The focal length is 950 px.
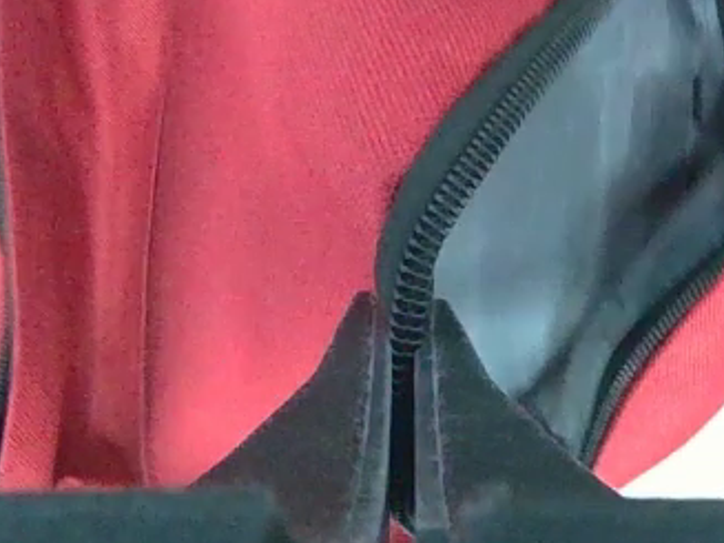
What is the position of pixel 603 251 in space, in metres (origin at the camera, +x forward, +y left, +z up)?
(0.237, -0.061, 0.005)

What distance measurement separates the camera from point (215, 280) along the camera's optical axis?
318 millimetres

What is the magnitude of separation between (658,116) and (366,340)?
147 mm

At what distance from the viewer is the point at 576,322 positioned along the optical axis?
9.27 inches

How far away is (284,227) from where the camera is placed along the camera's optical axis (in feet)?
0.982

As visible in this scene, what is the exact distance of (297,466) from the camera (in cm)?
8.5

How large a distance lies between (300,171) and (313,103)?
0.072ft

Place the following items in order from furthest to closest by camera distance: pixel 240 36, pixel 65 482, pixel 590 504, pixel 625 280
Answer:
pixel 65 482 → pixel 240 36 → pixel 625 280 → pixel 590 504

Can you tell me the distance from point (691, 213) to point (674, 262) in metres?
0.013

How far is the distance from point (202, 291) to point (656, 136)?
0.520 feet

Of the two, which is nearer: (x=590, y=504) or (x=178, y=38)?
(x=590, y=504)

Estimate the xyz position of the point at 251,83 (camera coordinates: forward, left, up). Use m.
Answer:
(0.296, 0.034, 0.059)

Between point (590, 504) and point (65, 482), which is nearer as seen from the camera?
point (590, 504)

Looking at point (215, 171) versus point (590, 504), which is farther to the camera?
point (215, 171)

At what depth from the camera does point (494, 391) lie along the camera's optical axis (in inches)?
4.13

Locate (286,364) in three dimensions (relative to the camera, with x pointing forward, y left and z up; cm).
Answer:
(30.7, 2.3, -2.9)

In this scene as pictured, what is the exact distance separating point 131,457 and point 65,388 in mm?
33

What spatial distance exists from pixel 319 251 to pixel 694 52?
0.124 meters

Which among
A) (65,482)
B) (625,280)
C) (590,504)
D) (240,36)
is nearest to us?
(590,504)

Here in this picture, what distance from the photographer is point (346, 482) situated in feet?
0.266

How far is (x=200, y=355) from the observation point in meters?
0.327

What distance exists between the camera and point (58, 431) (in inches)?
13.35

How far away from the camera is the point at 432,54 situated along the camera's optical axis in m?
0.264
